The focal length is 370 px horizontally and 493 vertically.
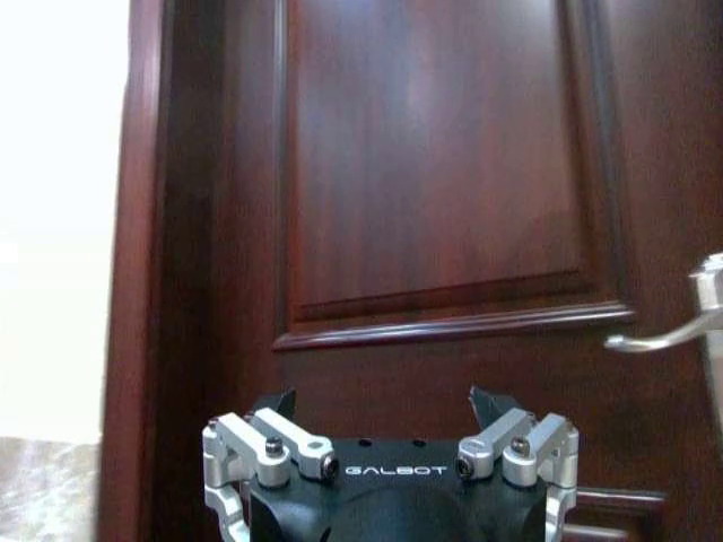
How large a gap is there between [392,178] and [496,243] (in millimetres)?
145

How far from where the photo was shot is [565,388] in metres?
0.36

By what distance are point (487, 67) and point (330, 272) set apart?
0.902 feet

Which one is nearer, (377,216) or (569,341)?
(569,341)

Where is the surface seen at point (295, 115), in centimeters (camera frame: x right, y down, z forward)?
(-10.6, -18.7, 55.9)

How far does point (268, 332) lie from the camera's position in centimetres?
53.2

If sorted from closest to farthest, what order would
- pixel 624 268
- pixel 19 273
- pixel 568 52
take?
pixel 624 268
pixel 568 52
pixel 19 273

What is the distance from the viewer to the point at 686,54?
1.168 ft

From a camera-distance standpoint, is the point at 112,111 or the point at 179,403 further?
the point at 112,111

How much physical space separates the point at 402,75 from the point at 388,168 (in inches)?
3.85

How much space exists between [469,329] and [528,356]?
64 millimetres

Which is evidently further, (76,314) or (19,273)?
(19,273)

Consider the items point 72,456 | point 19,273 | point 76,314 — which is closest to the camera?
point 72,456

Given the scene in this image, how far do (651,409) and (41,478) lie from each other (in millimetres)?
792

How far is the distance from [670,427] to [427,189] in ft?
0.98

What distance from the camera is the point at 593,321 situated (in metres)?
0.36

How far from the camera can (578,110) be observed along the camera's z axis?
390 millimetres

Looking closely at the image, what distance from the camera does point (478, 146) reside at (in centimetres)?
43.2

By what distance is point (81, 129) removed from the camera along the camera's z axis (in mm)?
676

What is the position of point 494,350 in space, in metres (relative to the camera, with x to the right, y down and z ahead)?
(0.140, 0.059, 0.398)

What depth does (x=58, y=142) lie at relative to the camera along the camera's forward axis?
2.310 ft

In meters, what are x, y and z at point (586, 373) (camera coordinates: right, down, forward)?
(0.219, 0.070, 0.359)

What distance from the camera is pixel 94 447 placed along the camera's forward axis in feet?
1.67
